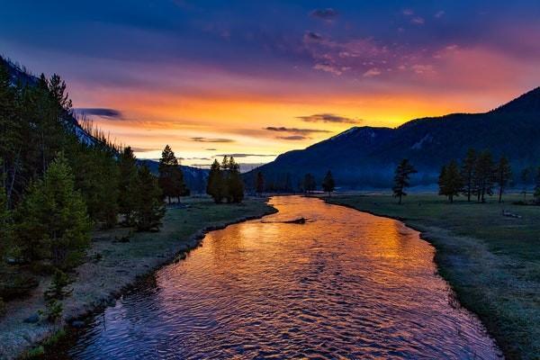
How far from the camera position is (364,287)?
2927cm

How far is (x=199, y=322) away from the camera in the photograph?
22.8 m

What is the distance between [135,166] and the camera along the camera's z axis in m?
71.6

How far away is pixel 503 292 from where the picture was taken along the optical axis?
85.0 ft

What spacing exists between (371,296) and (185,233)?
35.6m

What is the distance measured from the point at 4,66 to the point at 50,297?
26631 millimetres

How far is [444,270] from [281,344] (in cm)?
2074

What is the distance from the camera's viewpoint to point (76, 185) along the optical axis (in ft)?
149

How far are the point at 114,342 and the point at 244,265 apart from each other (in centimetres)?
1855

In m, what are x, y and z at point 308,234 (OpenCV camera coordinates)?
(6.08, 8.65, 57.50)

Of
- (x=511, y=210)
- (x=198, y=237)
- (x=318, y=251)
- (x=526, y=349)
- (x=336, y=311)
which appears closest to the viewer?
(x=526, y=349)

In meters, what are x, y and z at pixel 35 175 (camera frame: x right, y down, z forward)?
(-25.59, -0.44, 39.50)

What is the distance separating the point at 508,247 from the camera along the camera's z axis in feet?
131

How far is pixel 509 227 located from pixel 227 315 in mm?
49336

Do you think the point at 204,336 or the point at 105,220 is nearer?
the point at 204,336

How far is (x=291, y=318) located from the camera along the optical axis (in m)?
23.2

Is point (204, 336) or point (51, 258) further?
point (51, 258)

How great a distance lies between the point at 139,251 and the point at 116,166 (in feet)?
88.6

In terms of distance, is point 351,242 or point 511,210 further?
point 511,210

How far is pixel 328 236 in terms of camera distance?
55000 mm

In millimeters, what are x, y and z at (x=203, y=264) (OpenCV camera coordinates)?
(-7021, 8931, 38406)

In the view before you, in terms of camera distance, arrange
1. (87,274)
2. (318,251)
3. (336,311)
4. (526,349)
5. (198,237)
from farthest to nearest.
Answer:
(198,237)
(318,251)
(87,274)
(336,311)
(526,349)

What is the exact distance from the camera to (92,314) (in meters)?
24.5
